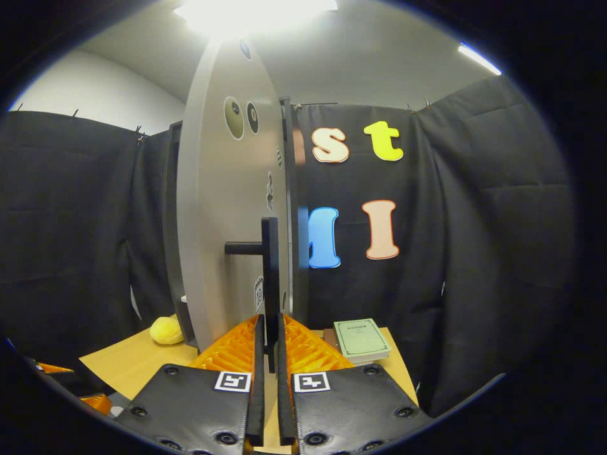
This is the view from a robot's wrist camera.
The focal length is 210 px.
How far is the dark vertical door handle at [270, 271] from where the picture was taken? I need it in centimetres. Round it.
12
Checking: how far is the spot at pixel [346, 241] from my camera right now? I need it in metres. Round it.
0.89
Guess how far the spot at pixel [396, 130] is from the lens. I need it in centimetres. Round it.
95
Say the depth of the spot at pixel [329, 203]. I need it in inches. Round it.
35
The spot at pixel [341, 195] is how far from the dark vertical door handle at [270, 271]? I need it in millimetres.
829
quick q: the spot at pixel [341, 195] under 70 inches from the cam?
yes
